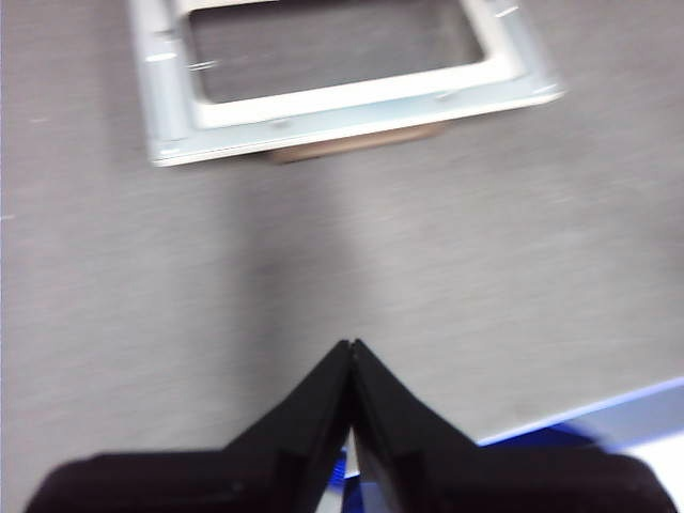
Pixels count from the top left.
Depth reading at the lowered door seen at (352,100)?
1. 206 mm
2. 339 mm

2. 339 mm

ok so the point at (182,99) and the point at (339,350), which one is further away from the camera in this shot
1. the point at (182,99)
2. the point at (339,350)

1. the point at (182,99)

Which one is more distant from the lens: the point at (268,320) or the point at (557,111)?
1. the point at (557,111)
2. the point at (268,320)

1. the point at (557,111)

